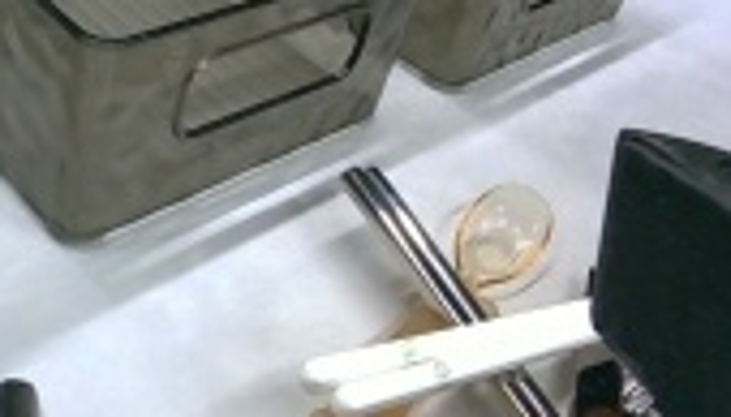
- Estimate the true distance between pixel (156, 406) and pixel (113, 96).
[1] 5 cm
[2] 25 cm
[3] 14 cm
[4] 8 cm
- [4] 8 cm
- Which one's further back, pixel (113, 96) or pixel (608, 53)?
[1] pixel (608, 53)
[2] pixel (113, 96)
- [1] pixel (608, 53)
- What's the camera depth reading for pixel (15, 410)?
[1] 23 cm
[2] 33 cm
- [1] 23 cm
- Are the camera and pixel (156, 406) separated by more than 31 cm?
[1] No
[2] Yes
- [1] No
